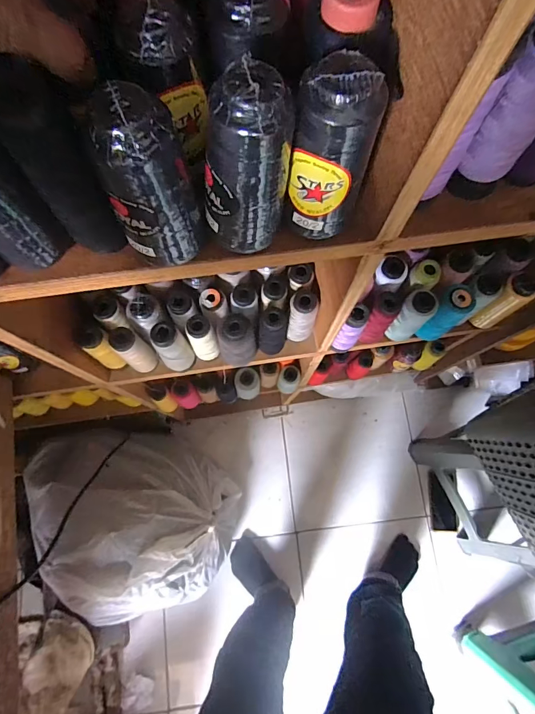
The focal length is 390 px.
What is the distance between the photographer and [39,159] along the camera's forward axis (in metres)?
0.223

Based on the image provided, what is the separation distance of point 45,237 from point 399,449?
115.7 centimetres

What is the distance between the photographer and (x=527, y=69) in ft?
0.699

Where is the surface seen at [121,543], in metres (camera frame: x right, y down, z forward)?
(-0.341, 0.437, 0.898)

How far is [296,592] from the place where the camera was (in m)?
1.106

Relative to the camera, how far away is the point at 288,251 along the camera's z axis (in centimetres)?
29.8

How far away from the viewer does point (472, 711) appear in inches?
40.63

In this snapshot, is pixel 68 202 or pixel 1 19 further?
pixel 68 202

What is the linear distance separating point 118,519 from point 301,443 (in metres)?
0.561

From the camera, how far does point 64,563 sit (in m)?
0.900

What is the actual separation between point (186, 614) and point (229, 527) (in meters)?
0.287

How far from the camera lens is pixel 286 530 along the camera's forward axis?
45.19 inches

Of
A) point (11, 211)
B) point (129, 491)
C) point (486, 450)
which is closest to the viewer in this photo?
point (11, 211)

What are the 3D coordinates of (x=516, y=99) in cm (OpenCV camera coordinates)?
(14.6, -15.1, 22.8)

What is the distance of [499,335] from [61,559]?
1.131 metres

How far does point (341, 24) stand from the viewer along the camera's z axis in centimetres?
20.6

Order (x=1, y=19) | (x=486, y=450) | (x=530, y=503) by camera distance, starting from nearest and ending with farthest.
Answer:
(x=1, y=19) → (x=530, y=503) → (x=486, y=450)

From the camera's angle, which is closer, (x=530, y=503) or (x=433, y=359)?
(x=530, y=503)

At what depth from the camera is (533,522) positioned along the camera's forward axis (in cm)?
61.8

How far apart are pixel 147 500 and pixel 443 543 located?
87.3cm

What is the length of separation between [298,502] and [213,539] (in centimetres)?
29.6

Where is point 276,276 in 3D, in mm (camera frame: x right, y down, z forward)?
(12, -108, 520)

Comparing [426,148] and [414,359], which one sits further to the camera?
[414,359]
